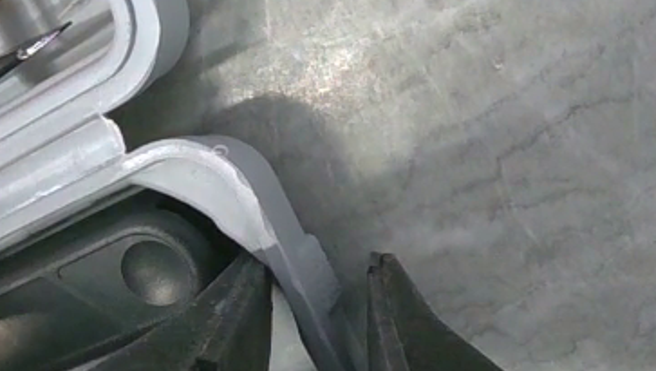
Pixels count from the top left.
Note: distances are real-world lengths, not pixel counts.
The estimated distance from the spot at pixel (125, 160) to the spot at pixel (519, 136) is 6.9 cm.
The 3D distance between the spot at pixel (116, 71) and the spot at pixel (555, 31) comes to 7.5 cm.
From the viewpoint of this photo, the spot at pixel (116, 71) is 13.2 cm away.
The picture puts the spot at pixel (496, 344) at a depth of 15.1 cm.
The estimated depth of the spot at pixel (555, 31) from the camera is 13.3 cm.
